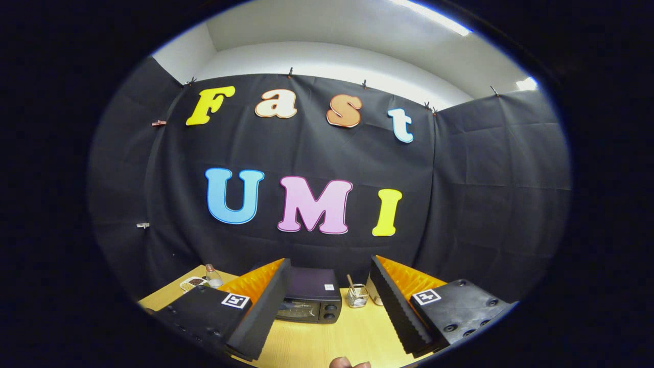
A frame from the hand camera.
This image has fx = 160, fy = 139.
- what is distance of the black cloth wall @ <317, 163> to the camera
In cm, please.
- about 74.8 centimeters
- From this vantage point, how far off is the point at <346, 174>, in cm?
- about 77.6 centimeters
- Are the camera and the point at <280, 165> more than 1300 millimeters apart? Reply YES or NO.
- NO
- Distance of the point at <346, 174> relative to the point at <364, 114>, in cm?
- about 40.8 centimeters
